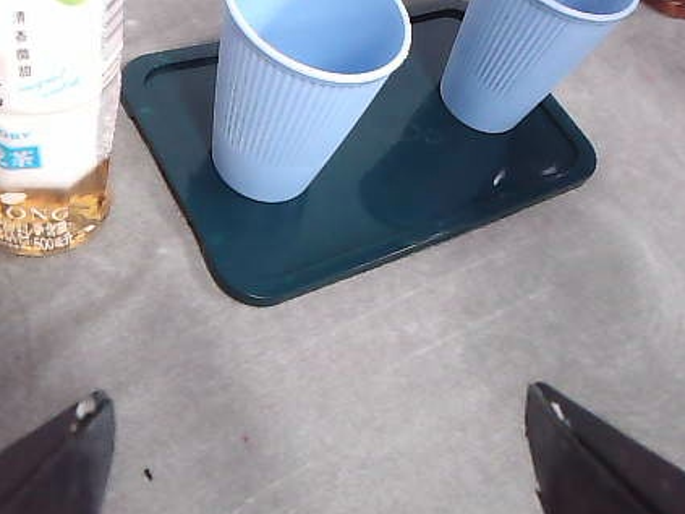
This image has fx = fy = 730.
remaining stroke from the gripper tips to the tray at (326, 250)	25 centimeters
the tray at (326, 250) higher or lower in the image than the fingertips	higher
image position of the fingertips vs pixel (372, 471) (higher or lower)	higher
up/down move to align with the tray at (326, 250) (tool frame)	down by 7 centimeters
